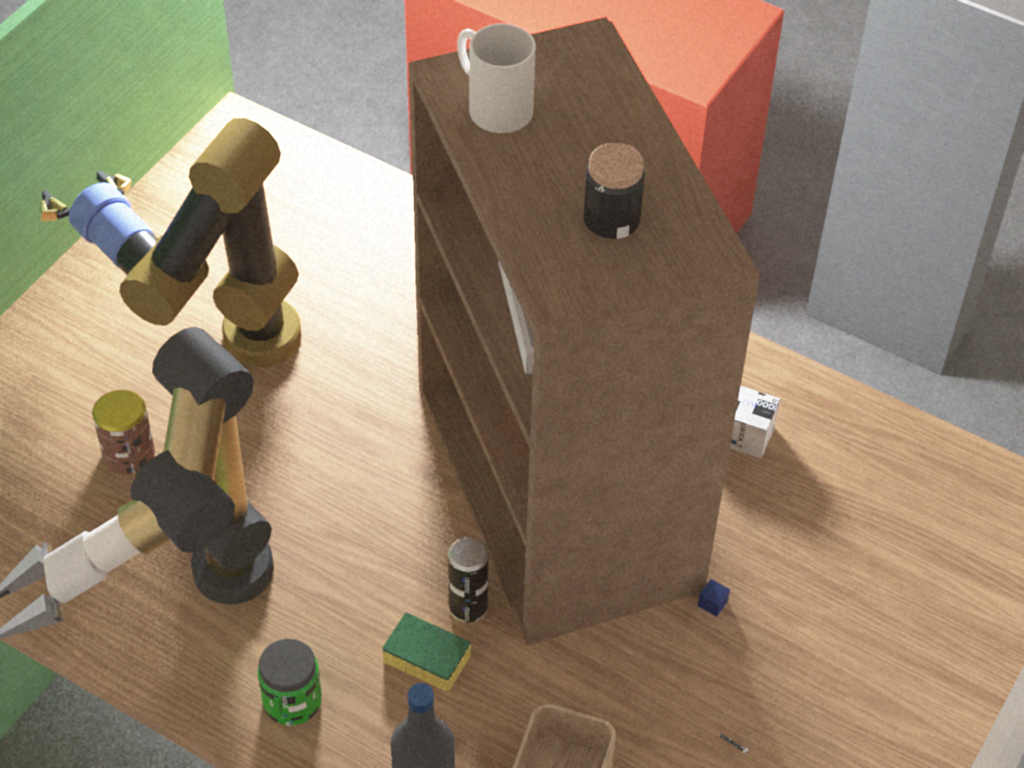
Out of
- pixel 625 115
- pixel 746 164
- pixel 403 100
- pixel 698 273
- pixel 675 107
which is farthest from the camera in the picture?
pixel 403 100

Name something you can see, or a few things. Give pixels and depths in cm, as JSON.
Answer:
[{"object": "sponge", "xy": [426, 651], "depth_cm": 259.4}, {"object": "can", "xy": [468, 579], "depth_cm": 257.5}]

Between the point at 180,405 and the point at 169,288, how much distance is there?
454 mm

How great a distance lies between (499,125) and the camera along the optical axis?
2.32 meters

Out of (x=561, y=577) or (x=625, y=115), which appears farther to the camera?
(x=561, y=577)

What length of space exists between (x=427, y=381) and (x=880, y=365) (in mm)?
1551

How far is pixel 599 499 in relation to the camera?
2.43 meters

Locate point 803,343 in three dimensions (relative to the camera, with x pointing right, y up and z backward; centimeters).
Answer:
(61.4, 8.5, -417.3)

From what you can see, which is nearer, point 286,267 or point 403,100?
point 286,267

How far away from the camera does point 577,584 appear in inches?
101.03

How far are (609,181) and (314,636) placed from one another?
82.9 cm

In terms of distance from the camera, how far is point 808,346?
416.8cm

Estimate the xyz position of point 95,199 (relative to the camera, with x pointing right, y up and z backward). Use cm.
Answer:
(-59.4, 26.3, -282.6)

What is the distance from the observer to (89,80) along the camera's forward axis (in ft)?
9.59

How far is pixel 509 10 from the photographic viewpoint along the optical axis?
392.0 cm

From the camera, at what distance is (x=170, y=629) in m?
2.65

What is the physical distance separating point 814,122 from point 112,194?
7.174 feet

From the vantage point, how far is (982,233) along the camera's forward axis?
3785 millimetres
